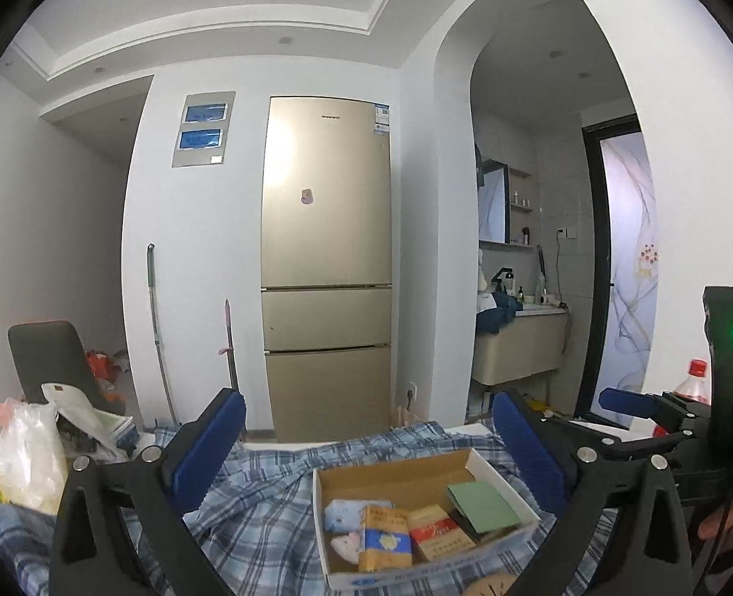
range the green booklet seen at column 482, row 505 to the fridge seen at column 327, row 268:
99 centimetres
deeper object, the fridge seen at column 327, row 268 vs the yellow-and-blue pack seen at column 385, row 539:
The fridge
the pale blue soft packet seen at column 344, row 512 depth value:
28 centimetres
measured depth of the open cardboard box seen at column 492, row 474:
33 centimetres
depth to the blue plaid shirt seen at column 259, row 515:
29 centimetres
